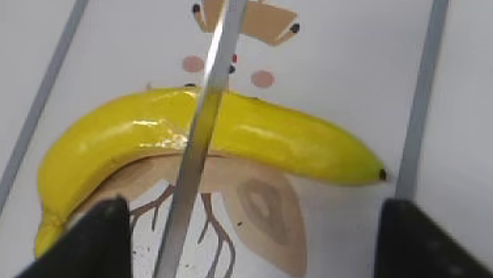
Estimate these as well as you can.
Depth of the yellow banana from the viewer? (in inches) 13.3 in
